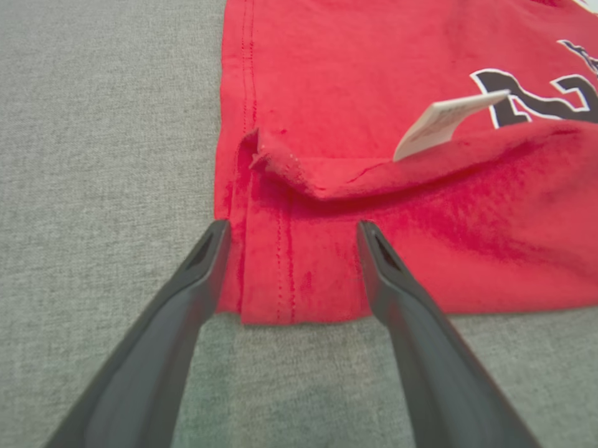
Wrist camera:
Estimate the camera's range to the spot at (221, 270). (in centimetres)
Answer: 8.8 cm
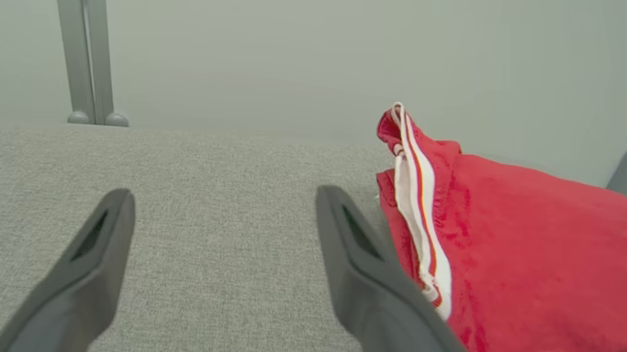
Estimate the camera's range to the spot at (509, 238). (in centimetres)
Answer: 27.0 cm
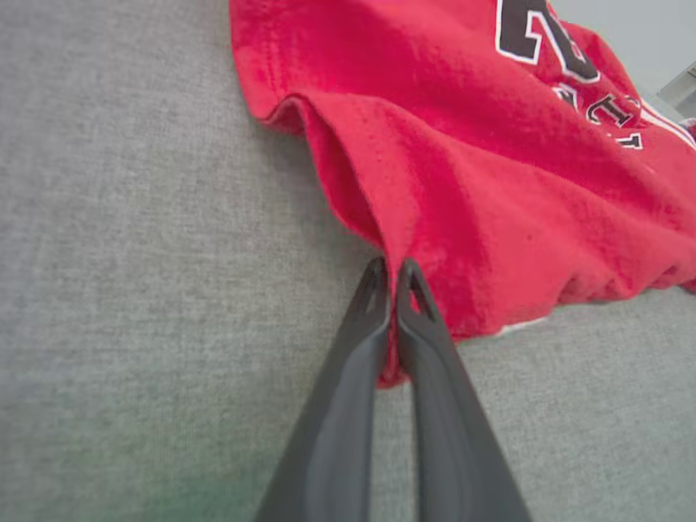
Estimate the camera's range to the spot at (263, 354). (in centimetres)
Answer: 9.7 cm
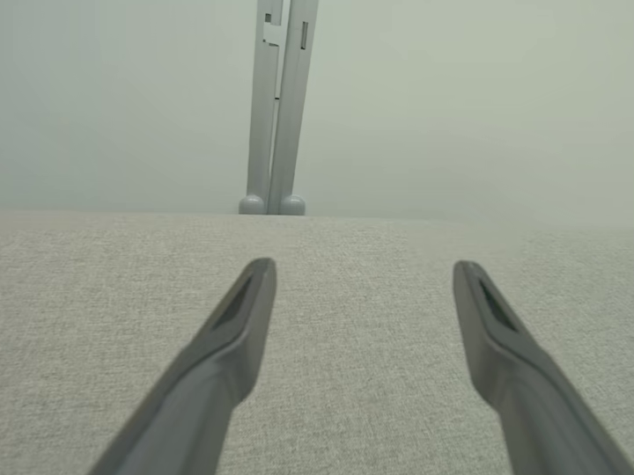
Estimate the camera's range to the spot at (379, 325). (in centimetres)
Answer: 25.3 cm
